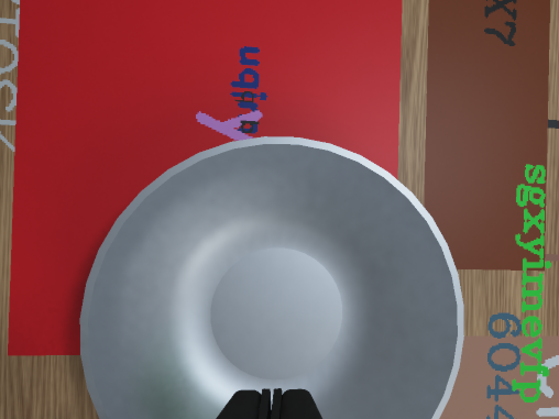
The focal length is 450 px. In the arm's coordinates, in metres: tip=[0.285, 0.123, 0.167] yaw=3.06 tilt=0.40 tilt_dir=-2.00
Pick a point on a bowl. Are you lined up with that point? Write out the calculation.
Bowl: at (273, 306)
Going straight down, the gripper lands at: (260, 328)
Offset right in the picture: about 0.006 m
Offset up in the picture: about 0.012 m
Picture right, in the arm's axes = (cos(yaw), sin(yaw)) = (cos(3.06), sin(3.06)) = (-0.997, 0.082)
Picture up, in the arm's axes = (-sin(yaw), cos(yaw)) = (-0.082, -0.997)
Move = offset right * picture right + offset up * picture up = 0.006 * (-0.997, 0.082) + 0.012 * (-0.082, -0.997) = (-0.007, -0.011) m
Goal = tip + move = (0.285, 0.123) + (-0.007, -0.011) = (0.278, 0.112) m
Length of the move = sqrt((-0.007)^2 + (-0.011)^2) = 0.013 m
Lined up (within 0.02 m)? 0.013 < 0.02, so yes
